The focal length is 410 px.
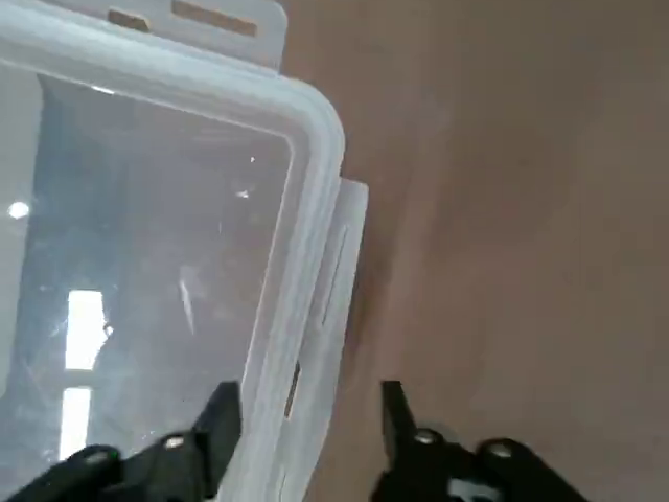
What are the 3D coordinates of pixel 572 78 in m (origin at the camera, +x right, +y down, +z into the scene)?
(0.135, -0.099, 0.229)

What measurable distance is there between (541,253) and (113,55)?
9.57 inches

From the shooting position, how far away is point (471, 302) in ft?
0.827

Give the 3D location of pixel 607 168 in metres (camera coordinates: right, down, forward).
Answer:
(0.162, -0.050, 0.239)

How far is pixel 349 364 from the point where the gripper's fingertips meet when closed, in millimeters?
104

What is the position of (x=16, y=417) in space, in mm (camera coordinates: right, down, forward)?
(-195, 100, 245)

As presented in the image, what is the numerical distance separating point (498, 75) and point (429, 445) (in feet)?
0.679

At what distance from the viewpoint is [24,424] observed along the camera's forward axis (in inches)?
9.68

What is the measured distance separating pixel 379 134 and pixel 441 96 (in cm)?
4.1

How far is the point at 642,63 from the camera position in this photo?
0.748 ft

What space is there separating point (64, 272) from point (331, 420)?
7.30 inches

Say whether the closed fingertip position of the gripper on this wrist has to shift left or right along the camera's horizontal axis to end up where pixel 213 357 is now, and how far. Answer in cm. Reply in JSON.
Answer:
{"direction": "left", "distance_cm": 6.6}

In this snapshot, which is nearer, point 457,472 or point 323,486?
point 457,472

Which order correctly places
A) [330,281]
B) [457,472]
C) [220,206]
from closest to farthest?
[457,472] → [330,281] → [220,206]

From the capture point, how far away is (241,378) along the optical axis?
0.823ft

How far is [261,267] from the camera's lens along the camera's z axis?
0.240 m

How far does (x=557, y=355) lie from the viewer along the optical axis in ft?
0.853

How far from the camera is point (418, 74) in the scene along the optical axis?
0.743ft

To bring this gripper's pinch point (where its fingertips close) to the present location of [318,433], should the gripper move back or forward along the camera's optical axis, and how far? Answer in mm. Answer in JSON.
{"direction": "forward", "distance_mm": 86}

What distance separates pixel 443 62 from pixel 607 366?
219 millimetres

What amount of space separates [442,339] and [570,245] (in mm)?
97

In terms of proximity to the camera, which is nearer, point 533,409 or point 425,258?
point 425,258

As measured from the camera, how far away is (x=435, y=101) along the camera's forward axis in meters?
0.229

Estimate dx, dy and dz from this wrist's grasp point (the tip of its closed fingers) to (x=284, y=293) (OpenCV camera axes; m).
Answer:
(-0.013, -0.038, 0.014)

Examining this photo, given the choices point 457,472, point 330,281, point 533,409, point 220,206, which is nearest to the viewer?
point 457,472

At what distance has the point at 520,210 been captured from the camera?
0.794 feet
